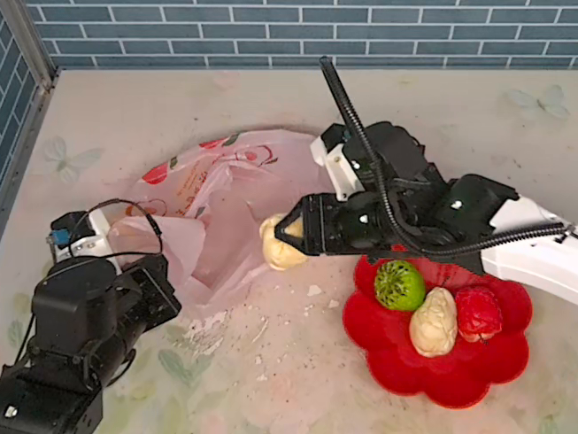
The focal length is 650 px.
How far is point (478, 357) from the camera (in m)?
0.879
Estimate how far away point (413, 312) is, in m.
0.881
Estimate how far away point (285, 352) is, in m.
0.892
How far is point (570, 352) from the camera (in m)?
0.898
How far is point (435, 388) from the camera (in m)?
0.822
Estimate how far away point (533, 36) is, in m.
1.218
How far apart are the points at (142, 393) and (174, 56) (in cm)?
62.8
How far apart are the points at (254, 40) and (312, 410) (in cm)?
66.1
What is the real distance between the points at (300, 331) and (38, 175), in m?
0.524
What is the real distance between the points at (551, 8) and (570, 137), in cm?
23.4
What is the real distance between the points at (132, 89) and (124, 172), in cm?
20.5
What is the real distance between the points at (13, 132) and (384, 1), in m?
0.706
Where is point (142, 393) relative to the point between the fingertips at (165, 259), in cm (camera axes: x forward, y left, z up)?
9.2, 5.4, -19.5
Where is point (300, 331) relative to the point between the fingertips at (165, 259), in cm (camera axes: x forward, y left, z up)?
14.9, -15.1, -13.1
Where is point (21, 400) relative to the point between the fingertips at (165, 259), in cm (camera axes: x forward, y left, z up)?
-24.7, 5.2, -6.2
